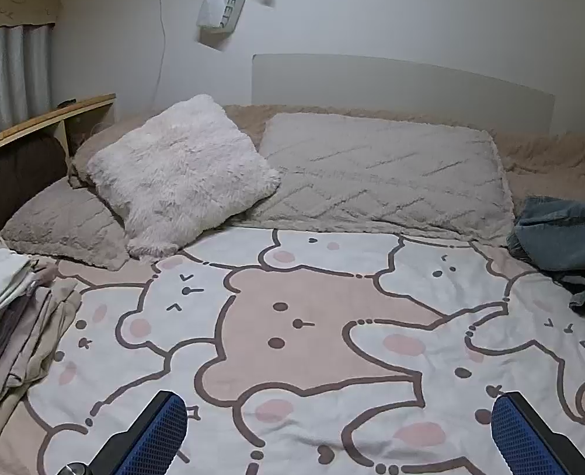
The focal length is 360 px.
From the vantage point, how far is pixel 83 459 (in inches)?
12.32

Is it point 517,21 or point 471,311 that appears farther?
point 517,21

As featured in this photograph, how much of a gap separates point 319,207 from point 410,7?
816 millimetres

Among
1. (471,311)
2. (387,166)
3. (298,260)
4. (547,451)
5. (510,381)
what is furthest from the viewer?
(387,166)

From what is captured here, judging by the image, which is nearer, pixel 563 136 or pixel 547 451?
pixel 547 451

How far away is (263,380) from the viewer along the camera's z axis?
43.4cm

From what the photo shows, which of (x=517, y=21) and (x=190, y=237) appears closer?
(x=190, y=237)

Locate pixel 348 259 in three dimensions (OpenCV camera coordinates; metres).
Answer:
(0.109, 0.042, 0.691)

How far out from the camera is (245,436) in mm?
355

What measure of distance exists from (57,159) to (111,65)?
0.474 m

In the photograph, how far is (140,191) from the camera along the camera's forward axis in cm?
72.5

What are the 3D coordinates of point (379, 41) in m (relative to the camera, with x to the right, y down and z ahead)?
(0.267, -0.680, 1.073)

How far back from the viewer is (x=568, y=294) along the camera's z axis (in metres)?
0.556

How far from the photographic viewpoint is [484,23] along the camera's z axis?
3.222 ft

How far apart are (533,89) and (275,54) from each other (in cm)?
94.8

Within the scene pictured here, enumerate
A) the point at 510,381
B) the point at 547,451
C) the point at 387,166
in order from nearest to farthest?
the point at 547,451, the point at 510,381, the point at 387,166

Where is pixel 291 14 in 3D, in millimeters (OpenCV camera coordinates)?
(-31, -764, 1058)

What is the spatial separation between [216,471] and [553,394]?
0.440m

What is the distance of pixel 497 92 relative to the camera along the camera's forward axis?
1.087 m

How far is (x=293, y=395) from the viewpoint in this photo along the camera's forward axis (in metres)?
0.409

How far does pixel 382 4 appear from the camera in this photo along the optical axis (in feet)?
3.321

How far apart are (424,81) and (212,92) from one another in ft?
2.412

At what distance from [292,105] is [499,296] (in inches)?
34.71
